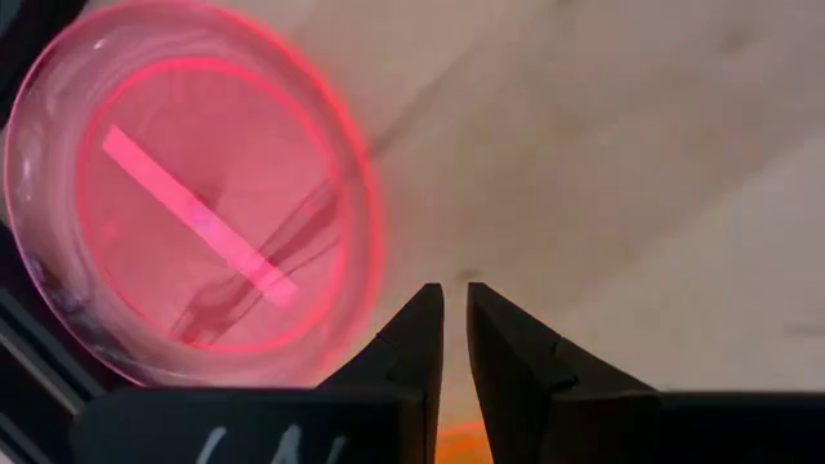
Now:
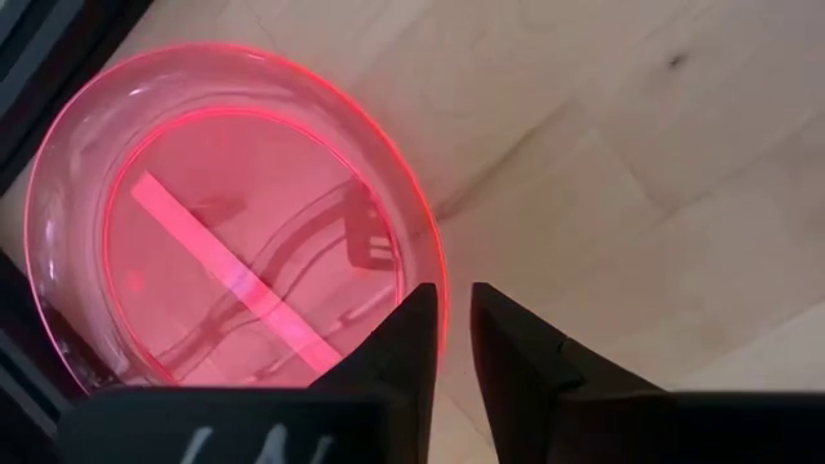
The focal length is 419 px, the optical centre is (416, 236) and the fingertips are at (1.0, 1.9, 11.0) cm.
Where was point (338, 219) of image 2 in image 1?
[289, 162]
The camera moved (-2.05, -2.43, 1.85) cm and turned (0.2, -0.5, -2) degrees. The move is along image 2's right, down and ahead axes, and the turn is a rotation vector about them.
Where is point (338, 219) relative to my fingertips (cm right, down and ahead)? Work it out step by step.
Match in image 1: (289, 162)
Lens distortion: small
With the camera's turn undone = (289, 162) rotated by (-0.2, 0.5, 2) degrees = (296, 159)
Shift in y = 159 - 219 = -60 px
Pixels from centre = 159 - 236 = -77 px
Depth = (focal length · move down - pixels from centre · move ahead) / shift = (419 · (-2.43) - (-77) · 1.85) / (-60) = (-1018.17 - (-142.45)) / (-60) = -875.72 / (-60) = 14.6 cm
Right of the camera = (x - centre x) · depth / focal length = (338 - 416) · 14.6 / 419 = -2.7 cm
Down from the camera = (y - centre y) · depth / focal length = (219 - 236) · 14.6 / 419 = -0.6 cm
From the fingertips = (right, down, depth) - fingertips = (-2.7, -0.6, 14.6) - (1.0, 1.9, 11.0) = (-3.7, -2.5, 3.6) cm
Would closing now pinch that exact spot? no
